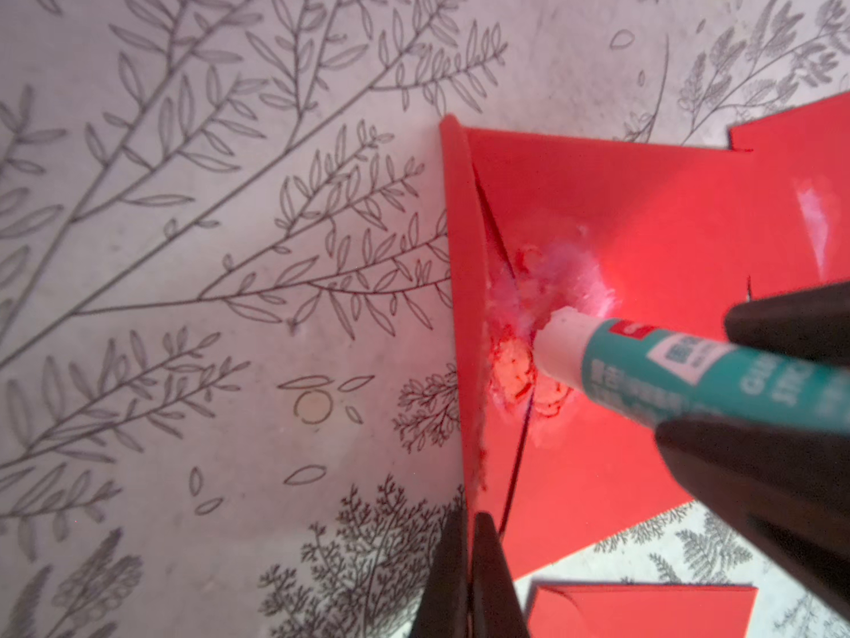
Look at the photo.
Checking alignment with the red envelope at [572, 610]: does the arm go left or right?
right

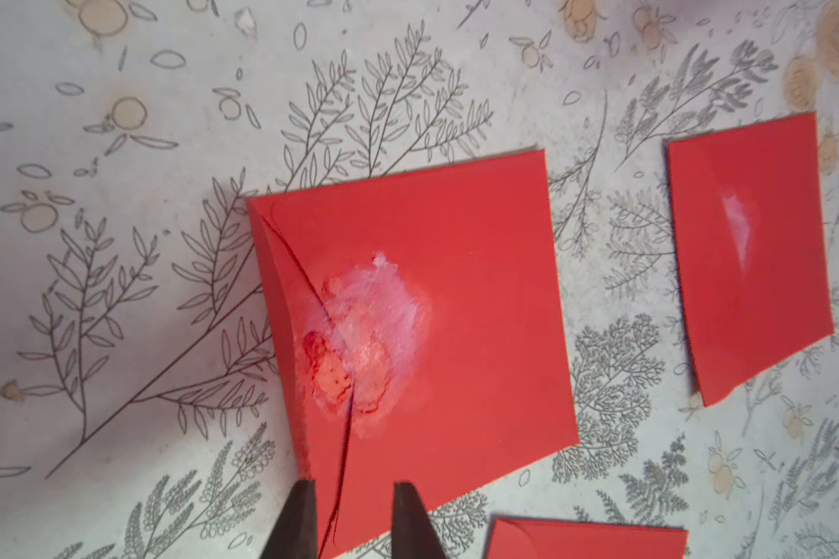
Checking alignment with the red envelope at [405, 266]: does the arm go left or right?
right

